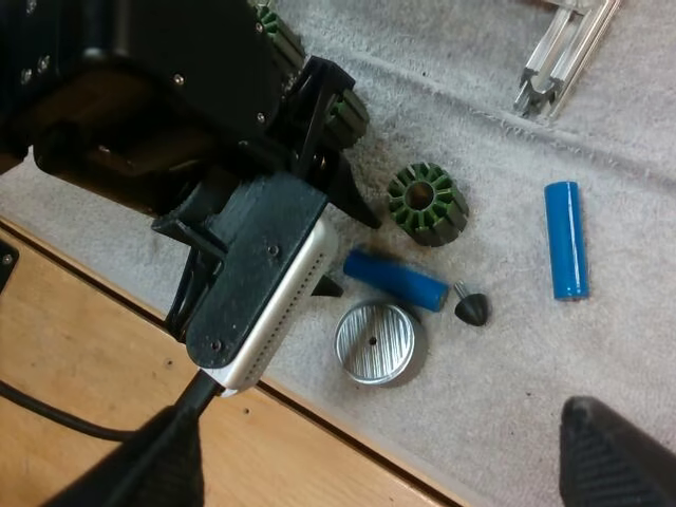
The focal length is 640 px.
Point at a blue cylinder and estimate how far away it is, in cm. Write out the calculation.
Position in the image: (562, 195)
Endpoints: (560, 182), (572, 299)
Apparent size = √((572 − 560)² + (299 − 182)²) = 118 px
Actual size ≈ 6.6 cm
Depth = focal length × actual size ÷ apparent size = 640 × 6.6 ÷ 118 = 35.8 cm
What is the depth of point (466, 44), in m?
0.413
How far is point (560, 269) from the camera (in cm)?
35.3
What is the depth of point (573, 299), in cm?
35.6
